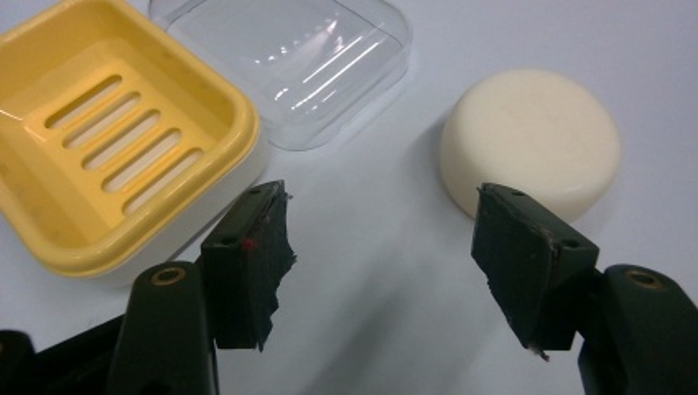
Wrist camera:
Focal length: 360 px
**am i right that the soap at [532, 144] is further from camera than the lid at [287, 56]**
No

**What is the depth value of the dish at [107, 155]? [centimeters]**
16.6 cm

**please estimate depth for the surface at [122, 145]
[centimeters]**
16.7 cm

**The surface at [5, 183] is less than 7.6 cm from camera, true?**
No

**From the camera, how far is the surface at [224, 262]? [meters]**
0.069 m

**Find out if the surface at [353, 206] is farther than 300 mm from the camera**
No

